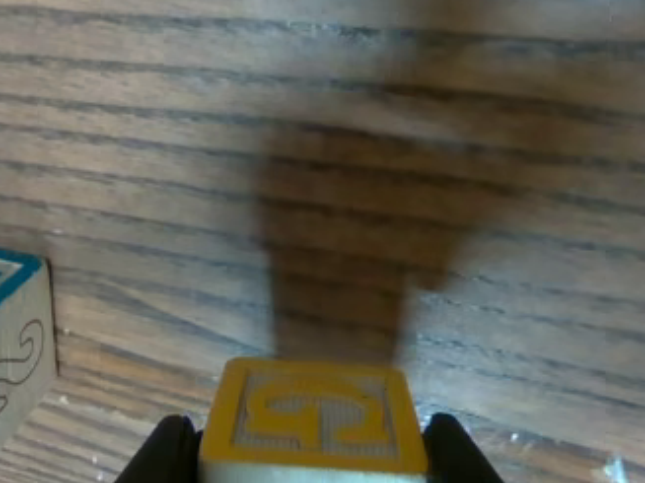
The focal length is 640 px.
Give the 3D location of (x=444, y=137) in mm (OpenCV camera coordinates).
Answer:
(19, -17, 102)

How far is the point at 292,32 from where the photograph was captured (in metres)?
0.099

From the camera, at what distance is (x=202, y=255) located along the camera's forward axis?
11.9 cm

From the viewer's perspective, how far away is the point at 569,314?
11.2 cm

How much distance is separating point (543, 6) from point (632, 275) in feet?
0.151

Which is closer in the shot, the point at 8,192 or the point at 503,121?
the point at 503,121

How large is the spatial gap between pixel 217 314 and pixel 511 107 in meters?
0.065

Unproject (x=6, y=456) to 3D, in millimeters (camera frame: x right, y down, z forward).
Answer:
(-77, 53, 153)

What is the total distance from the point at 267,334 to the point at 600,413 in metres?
0.063

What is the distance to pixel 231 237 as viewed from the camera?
0.116 m

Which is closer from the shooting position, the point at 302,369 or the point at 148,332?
the point at 302,369

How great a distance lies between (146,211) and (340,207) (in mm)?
36

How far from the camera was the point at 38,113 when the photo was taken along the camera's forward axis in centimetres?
11.2

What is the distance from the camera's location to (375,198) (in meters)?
0.109

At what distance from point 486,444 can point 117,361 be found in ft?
0.252

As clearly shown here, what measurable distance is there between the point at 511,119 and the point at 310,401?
52mm

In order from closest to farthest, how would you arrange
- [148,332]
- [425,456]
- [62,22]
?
1. [425,456]
2. [62,22]
3. [148,332]

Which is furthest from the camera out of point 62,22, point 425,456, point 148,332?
point 148,332

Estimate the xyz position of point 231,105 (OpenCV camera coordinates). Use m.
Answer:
(-0.015, -0.023, 0.106)

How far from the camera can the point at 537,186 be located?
10.3 cm

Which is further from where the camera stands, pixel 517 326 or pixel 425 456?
pixel 517 326

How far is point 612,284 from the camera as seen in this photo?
4.28 inches

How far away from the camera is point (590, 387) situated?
11.8 centimetres
